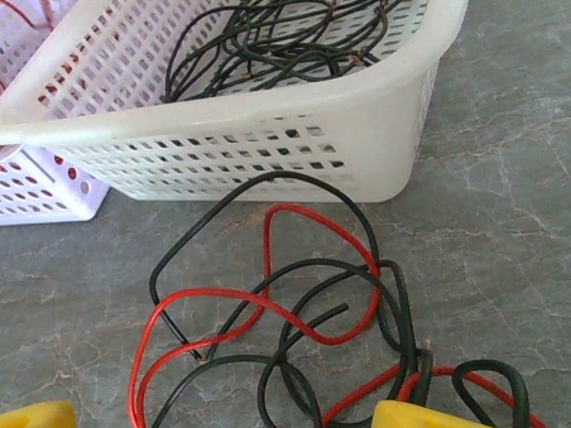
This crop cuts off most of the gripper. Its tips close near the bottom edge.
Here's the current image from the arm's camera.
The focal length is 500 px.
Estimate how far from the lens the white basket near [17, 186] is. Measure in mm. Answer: 348mm
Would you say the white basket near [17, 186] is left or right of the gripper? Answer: left
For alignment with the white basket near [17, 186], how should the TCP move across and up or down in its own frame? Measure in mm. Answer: 146mm to the left and 46mm down
